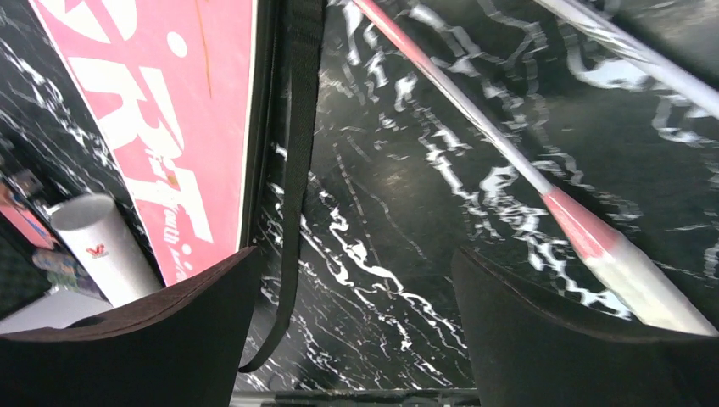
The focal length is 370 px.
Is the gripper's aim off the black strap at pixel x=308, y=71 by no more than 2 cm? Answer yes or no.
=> no
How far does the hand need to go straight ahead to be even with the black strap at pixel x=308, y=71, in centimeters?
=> 13.1
